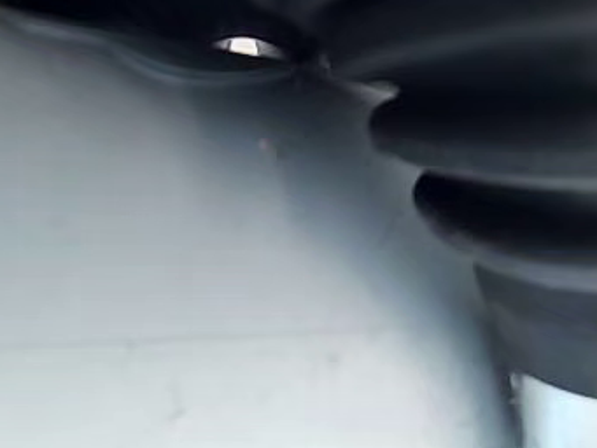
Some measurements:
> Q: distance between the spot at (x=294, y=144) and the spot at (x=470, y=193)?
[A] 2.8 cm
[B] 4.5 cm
A
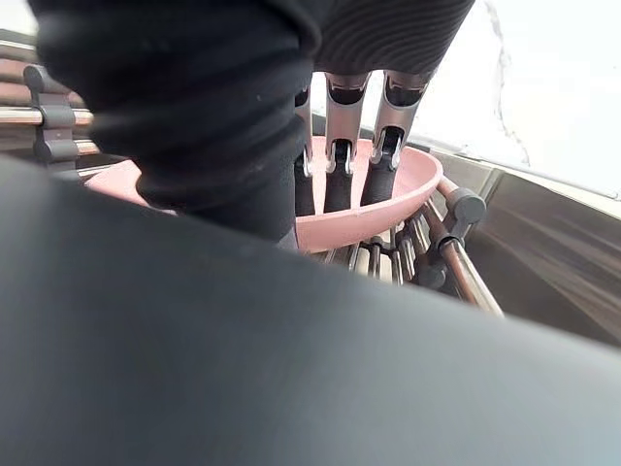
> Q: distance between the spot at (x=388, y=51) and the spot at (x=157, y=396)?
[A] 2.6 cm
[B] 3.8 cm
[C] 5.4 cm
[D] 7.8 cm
D
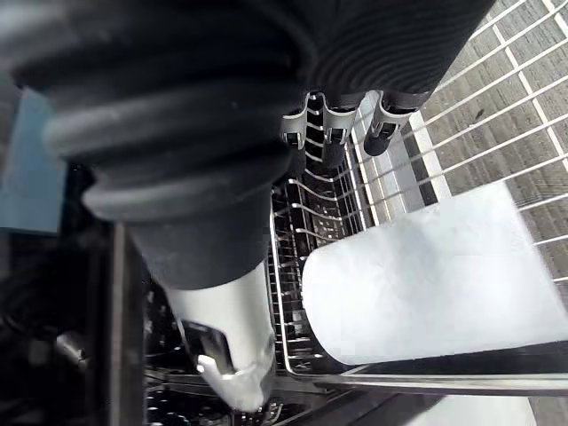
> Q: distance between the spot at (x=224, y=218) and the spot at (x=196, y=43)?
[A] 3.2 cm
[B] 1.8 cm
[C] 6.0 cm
A
